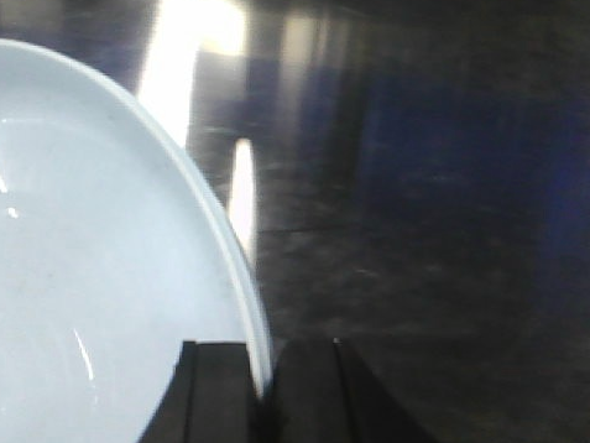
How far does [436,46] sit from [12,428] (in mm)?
526

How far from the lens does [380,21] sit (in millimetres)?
644

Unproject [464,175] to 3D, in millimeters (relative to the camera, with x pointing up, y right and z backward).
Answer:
(34, 124, -462)

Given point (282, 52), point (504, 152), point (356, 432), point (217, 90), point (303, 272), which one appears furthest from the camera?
point (282, 52)

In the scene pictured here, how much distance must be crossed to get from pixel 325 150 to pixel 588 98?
0.230 meters

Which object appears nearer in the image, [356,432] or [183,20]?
[356,432]

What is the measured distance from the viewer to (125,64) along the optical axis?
1.905 ft

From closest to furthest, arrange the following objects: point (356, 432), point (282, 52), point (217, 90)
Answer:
point (356, 432) < point (217, 90) < point (282, 52)

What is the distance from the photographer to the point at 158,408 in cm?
10.0

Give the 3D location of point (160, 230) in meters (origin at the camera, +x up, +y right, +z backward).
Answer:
(-0.002, -0.037, -0.169)

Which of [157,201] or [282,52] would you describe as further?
[282,52]

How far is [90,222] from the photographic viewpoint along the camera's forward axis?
0.589 feet

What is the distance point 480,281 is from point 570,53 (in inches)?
12.16

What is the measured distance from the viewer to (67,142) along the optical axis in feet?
0.595

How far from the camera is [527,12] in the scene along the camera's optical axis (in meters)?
0.645

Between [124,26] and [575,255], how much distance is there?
0.477m

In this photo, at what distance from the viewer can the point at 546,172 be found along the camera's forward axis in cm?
46.4

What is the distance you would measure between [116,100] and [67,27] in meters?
0.543

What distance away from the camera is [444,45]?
1.970 ft

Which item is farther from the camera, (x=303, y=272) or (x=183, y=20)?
(x=183, y=20)

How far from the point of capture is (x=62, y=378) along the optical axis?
176mm

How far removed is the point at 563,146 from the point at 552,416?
0.783 feet

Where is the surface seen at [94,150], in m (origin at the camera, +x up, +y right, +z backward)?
(0.021, -0.058, -0.177)
